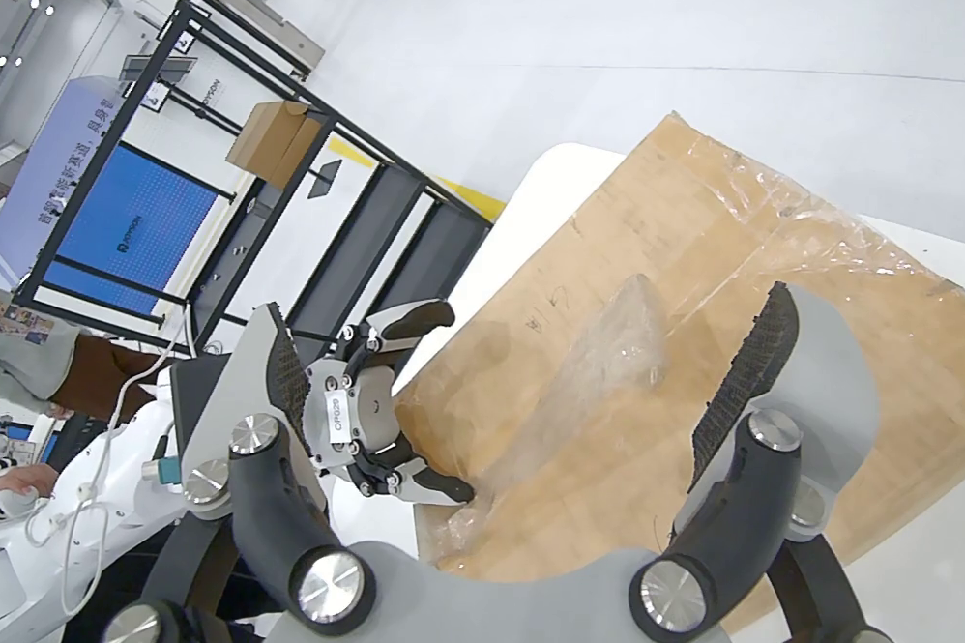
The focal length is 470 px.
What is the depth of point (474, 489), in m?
0.292
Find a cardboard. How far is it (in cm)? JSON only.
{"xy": [692, 216], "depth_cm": 26.4}
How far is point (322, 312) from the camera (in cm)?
146.5
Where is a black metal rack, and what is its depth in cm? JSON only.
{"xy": [452, 230], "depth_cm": 164.5}
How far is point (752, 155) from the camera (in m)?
1.091
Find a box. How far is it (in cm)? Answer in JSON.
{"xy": [276, 138], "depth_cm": 117.6}
